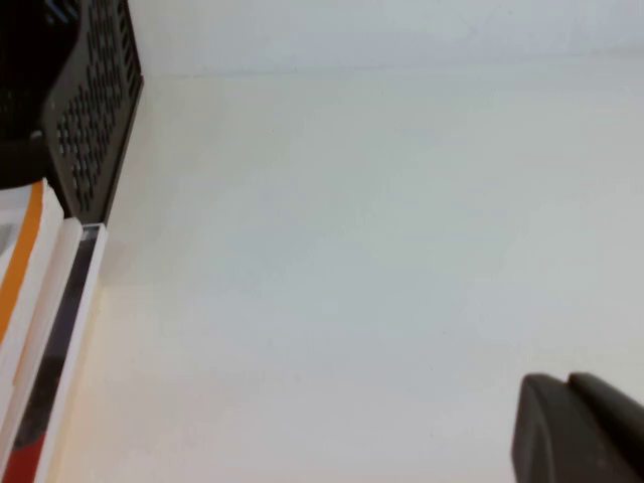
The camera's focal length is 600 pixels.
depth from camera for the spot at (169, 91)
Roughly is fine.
52 cm.

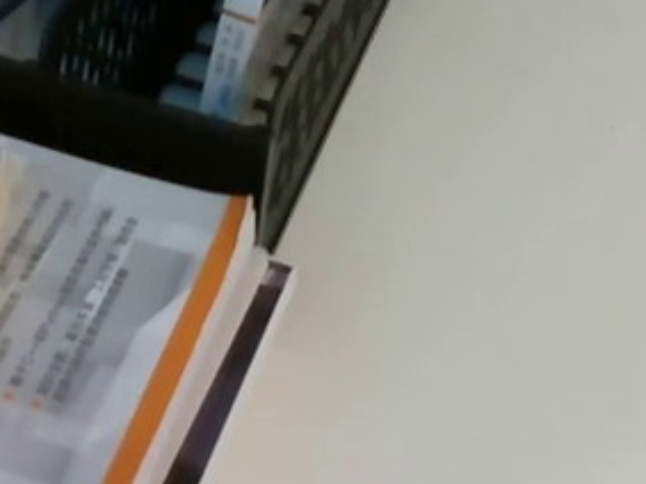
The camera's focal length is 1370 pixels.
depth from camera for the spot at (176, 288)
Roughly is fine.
42 cm.

